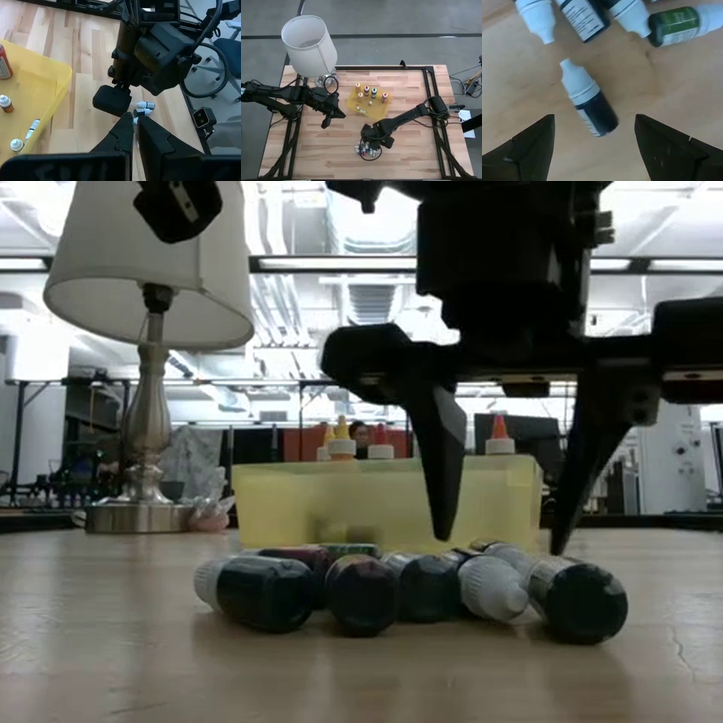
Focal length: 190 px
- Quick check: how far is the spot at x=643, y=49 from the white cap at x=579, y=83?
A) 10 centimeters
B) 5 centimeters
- B
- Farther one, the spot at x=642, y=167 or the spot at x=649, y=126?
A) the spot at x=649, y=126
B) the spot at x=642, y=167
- B
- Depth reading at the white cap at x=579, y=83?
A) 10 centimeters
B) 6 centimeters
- A
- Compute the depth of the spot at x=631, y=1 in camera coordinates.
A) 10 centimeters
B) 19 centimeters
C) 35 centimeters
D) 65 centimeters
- A
